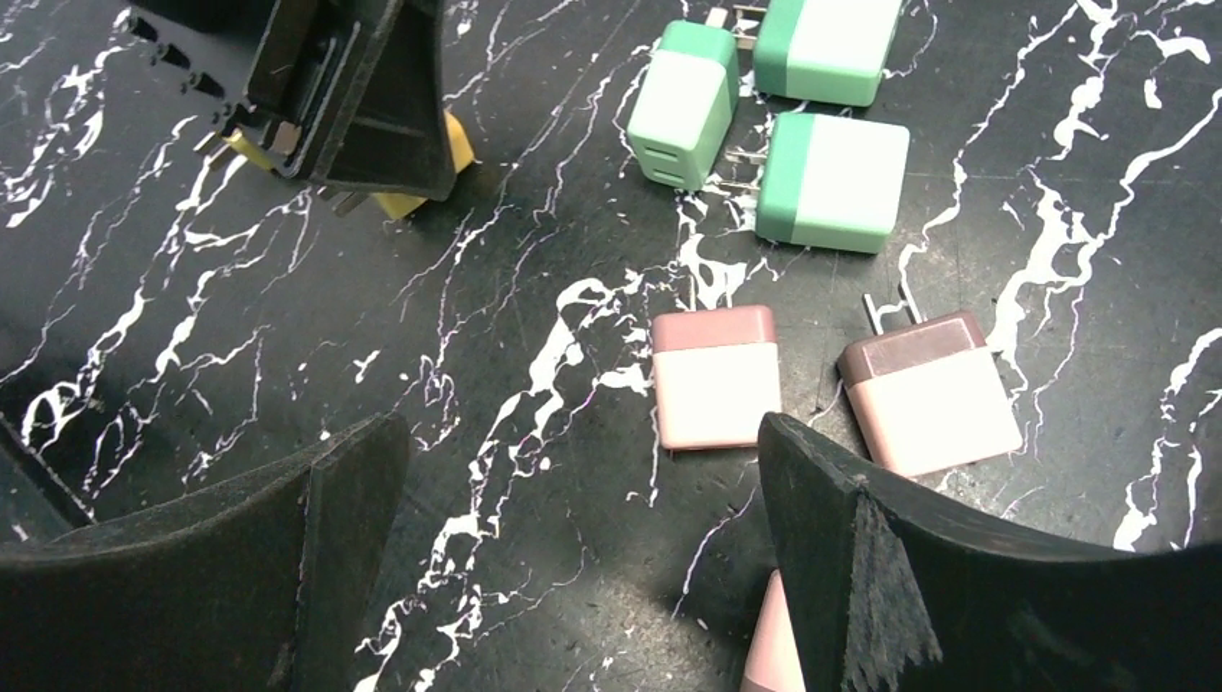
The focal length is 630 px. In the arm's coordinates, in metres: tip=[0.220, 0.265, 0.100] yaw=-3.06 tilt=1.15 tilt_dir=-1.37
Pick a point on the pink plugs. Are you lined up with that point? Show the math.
Pink plugs: at (718, 378)
Where the gripper would land, going straight down: (647, 458)
Error right in the image ≈ 0.029 m
Error up in the image ≈ 0.023 m
Image right, in the arm's axes = (cos(yaw), sin(yaw)) = (cos(-3.06), sin(-3.06)) = (-0.997, -0.082)
Image up, in the arm's axes = (-sin(yaw), cos(yaw)) = (0.082, -0.997)
Move = error right × image right + error up × image up = 0.029 × (-0.997, -0.082) + 0.023 × (0.082, -0.997) = (-0.027, -0.025) m
Target = tip + move = (0.220, 0.265) + (-0.027, -0.025) = (0.193, 0.240) m
Length of the move = √((-0.027)² + (-0.025)²) = 0.037 m
Lined up (within 0.02 m)? 0.037 ≥ 0.02, so no
